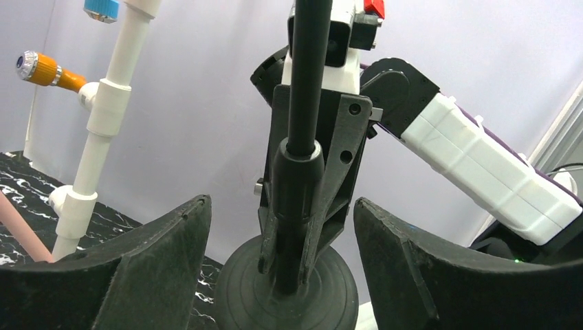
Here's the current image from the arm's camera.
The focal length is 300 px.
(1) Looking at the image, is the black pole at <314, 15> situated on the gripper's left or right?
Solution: Pretty sure it's right.
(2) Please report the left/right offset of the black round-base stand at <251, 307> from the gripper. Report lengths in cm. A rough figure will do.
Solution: Around 2 cm left.
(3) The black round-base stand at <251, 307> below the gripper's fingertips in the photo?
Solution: Yes.
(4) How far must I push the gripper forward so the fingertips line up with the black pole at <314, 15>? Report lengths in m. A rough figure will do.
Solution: Roughly 0.01 m.
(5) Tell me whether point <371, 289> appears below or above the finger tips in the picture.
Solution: In the picture, point <371, 289> is below the finger tips.
